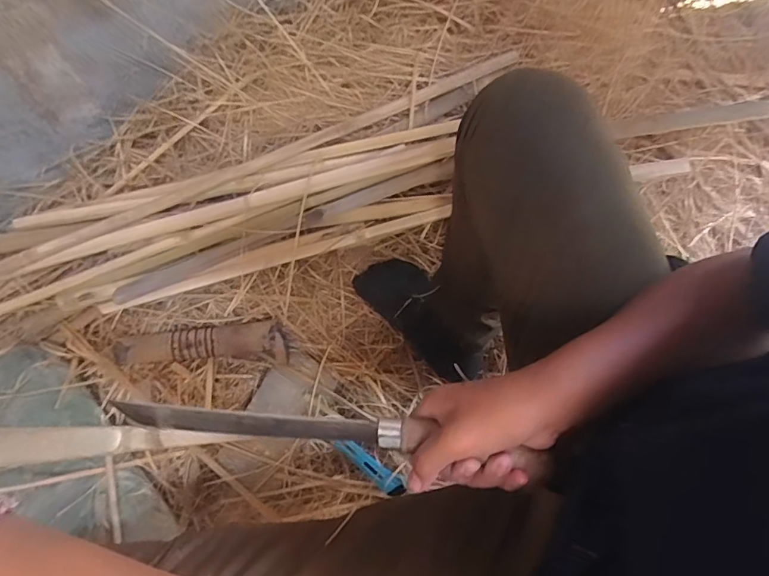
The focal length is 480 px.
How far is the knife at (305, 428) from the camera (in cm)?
40.3
